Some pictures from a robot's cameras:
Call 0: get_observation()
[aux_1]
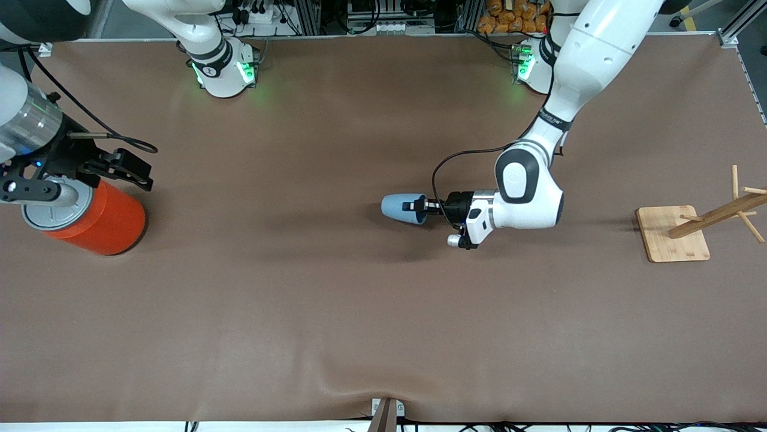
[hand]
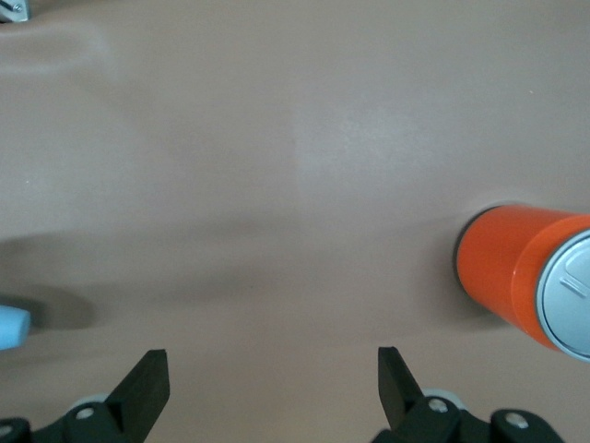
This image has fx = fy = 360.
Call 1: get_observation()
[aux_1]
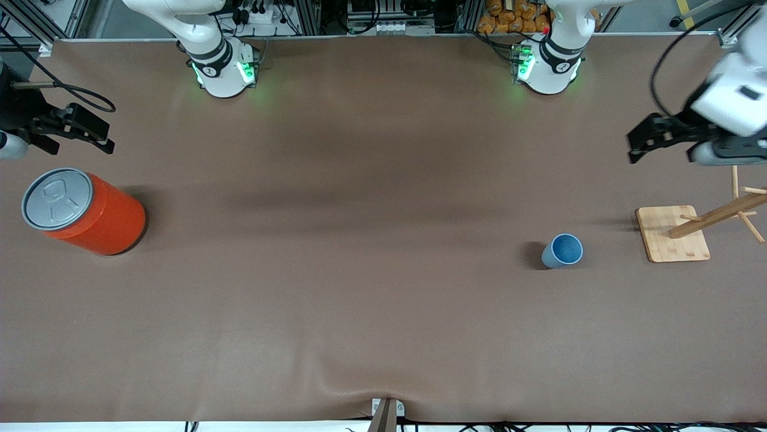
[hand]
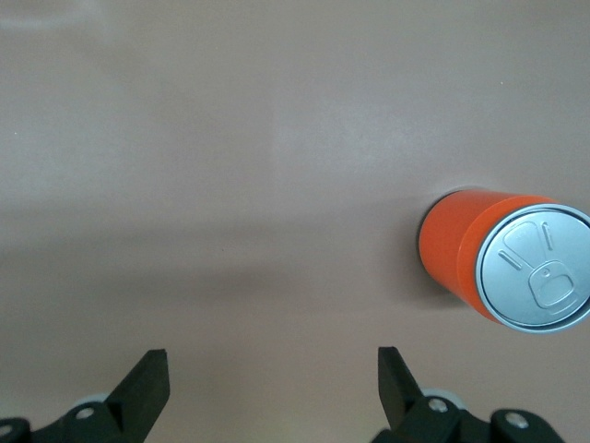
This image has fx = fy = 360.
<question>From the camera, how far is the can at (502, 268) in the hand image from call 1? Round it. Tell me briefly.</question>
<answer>The can at (502, 268) in the hand image from call 1 sits about 17 inches away.</answer>
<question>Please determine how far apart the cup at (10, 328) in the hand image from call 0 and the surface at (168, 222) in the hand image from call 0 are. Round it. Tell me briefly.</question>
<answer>Roughly 11 inches.</answer>
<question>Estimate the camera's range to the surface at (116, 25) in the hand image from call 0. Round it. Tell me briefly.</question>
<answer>Maybe 22 inches.</answer>
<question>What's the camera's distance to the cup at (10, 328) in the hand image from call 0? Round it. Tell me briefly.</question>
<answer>22 inches.</answer>
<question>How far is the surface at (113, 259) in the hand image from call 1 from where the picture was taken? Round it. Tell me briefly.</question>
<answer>26 inches.</answer>
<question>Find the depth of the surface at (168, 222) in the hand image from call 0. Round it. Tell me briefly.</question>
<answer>That's 24 inches.</answer>
